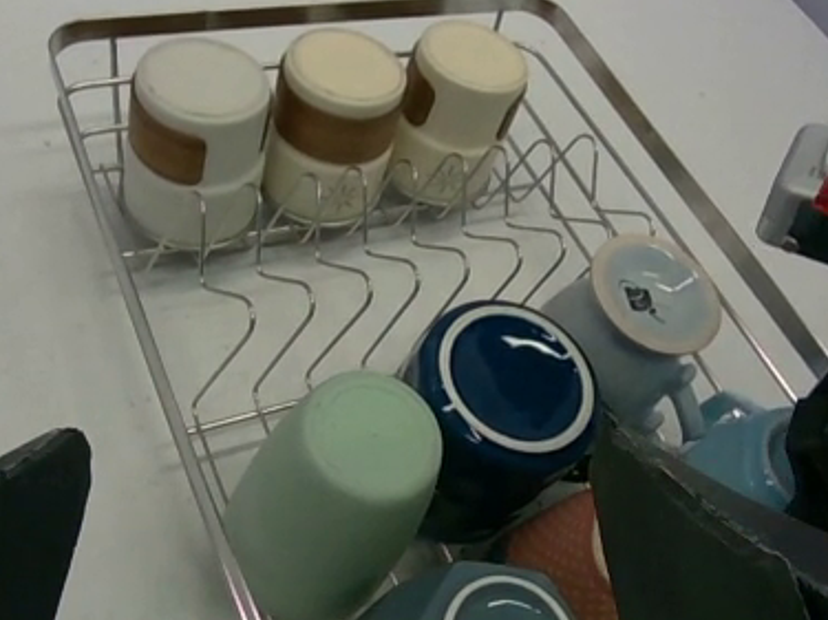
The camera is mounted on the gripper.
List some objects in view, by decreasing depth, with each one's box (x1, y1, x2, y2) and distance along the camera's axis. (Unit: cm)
white and brown mug: [391, 20, 528, 205], 45.9 cm
white and brown mug: [265, 29, 404, 225], 42.7 cm
white and brown mug: [124, 38, 272, 249], 39.4 cm
light blue mug: [541, 234, 722, 441], 39.2 cm
dark blue mug: [402, 300, 601, 543], 35.0 cm

